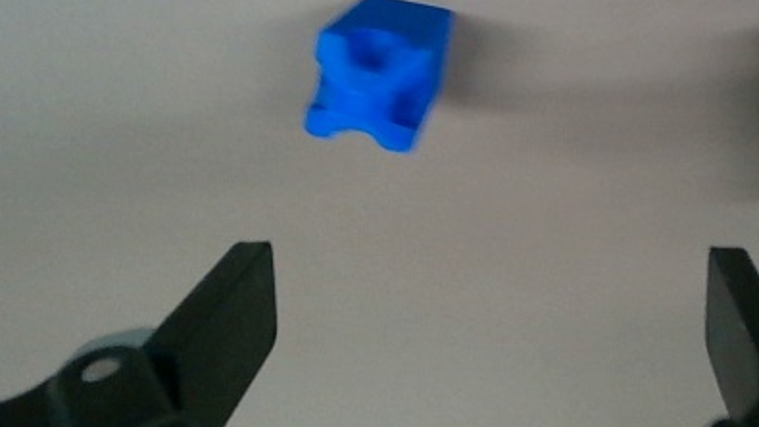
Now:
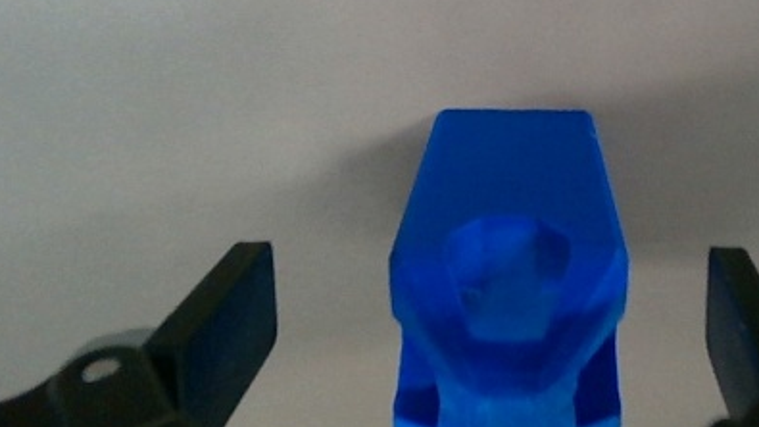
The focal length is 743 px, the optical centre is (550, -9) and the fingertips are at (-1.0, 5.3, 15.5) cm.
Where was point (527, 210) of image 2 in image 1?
[396, 32]
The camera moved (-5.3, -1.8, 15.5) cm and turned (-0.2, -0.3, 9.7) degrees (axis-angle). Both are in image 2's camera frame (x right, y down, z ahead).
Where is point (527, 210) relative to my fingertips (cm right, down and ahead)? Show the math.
In image 1: (396, 32)
Lens distortion: small
Without the rotation = (396, 32) rotated by (0.2, 0.3, -9.7) degrees = (409, 54)
Disparity in y = 54 - 210 = -156 px
Pixels from centre = 54 - (-9) = 63 px
Depth = (focal length · move down - pixels from centre · move ahead) / disparity = (743 · (-1.8) - 63 · 15.5) / (-156) = (-1337.4 - 976.5) / (-156) = -2313.9 / (-156) = 14.8 cm
Right of the camera = (x - centre x) · depth / focal length = (527 - 550) · 14.8 / 743 = -0.5 cm
Down from the camera = (y - centre y) · depth / focal length = (210 - (-9)) · 14.8 / 743 = 4.4 cm
From the fingertips = (right, down, depth) - fingertips = (-0.5, 4.4, 14.8) - (-1.0, 5.3, 15.5) = (0.5, -0.9, -0.7) cm
Between the fingers? yes
